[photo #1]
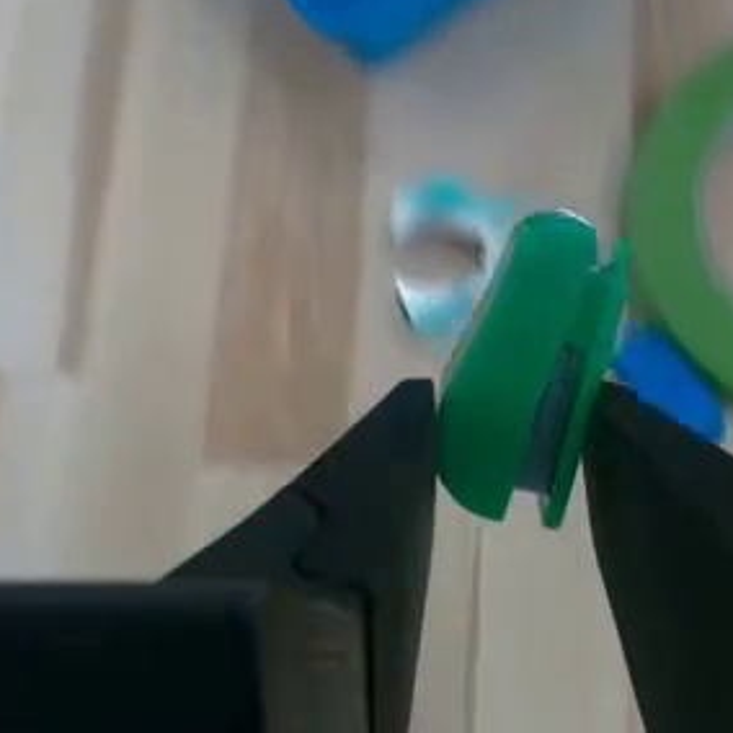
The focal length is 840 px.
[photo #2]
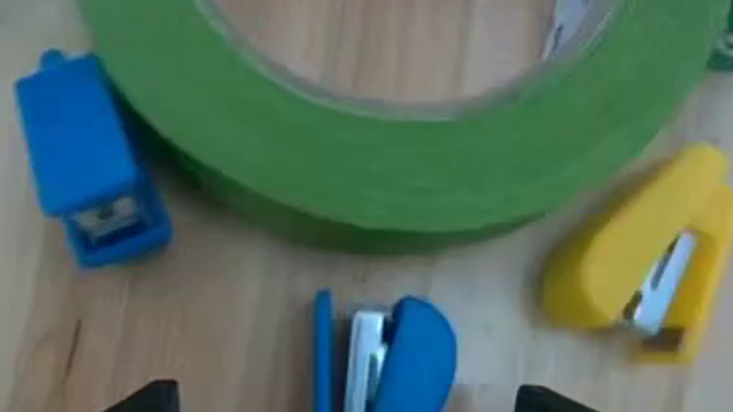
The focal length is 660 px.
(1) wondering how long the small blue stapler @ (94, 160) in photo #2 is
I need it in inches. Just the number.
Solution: 1.5
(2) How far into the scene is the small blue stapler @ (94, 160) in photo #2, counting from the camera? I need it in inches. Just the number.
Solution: 4.2
